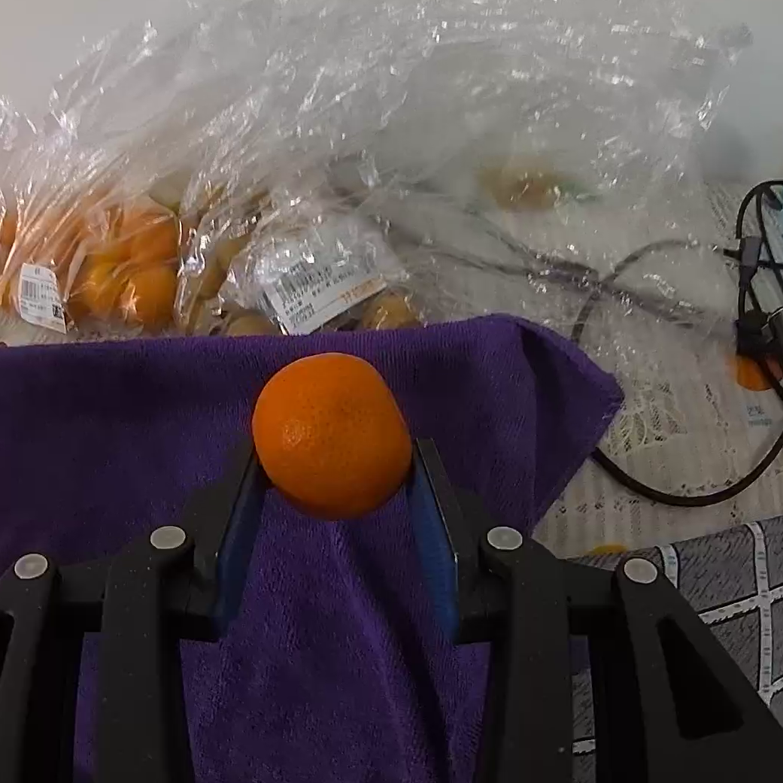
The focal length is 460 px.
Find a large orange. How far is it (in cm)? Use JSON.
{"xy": [328, 426], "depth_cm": 9.8}
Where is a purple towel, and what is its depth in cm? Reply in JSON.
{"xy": [332, 688], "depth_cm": 11.6}
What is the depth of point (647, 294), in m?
0.17
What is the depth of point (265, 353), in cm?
16.7
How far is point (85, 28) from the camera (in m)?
0.21
